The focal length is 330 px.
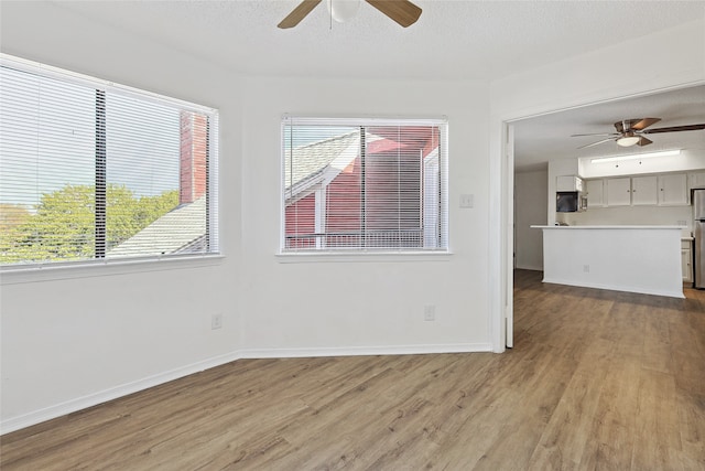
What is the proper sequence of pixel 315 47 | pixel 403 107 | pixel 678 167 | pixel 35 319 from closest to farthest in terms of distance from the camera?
1. pixel 35 319
2. pixel 315 47
3. pixel 403 107
4. pixel 678 167

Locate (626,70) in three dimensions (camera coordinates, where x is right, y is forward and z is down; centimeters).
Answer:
(190, 229, -115)

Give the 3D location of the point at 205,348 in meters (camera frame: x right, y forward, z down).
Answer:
(-1.16, 2.61, 0.89)

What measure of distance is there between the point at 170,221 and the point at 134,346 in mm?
898

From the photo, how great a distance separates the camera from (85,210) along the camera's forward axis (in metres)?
2.07

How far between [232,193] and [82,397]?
1.66 metres

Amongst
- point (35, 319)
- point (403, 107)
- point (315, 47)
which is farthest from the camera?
point (403, 107)

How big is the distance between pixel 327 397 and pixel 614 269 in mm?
5884

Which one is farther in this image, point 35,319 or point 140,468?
point 35,319

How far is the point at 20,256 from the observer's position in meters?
1.86

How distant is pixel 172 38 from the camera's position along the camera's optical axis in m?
2.26

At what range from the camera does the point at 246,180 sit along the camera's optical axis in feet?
9.12

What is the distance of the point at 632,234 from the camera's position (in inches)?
217

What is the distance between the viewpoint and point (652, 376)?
2.46 m

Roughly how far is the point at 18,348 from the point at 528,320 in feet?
14.6

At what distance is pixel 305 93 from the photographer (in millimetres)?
2807

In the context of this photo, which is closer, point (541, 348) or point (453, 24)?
point (453, 24)

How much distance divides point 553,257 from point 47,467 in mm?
7178

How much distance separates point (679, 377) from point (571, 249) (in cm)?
415

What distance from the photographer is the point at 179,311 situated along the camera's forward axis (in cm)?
246

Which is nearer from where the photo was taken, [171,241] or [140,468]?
[140,468]

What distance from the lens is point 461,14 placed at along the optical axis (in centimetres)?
196

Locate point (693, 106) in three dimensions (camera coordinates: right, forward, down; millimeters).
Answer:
(3812, 3689, -1441)
